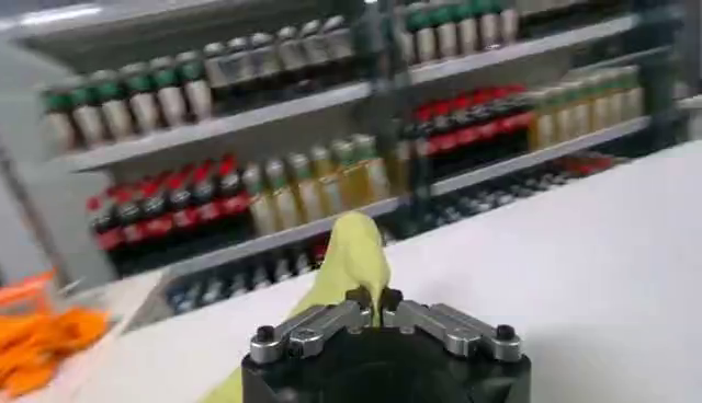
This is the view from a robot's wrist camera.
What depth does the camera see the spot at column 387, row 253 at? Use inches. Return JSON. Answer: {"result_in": 23}
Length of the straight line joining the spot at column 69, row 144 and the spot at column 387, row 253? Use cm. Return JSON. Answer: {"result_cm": 92}
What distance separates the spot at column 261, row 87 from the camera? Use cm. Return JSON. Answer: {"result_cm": 106}
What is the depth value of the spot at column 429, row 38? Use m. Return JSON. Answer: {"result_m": 1.13}
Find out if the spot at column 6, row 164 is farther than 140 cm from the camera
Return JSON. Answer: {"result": false}
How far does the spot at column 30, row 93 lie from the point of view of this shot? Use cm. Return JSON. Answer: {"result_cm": 109}
